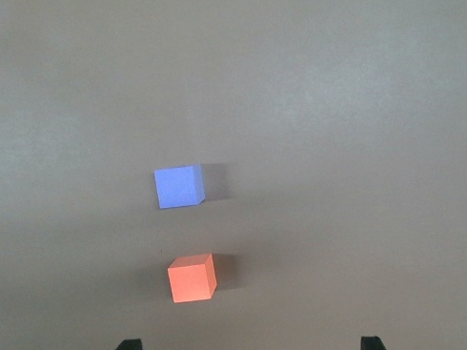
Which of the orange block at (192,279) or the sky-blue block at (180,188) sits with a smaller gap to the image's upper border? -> the sky-blue block
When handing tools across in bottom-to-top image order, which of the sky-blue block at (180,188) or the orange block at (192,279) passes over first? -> the orange block
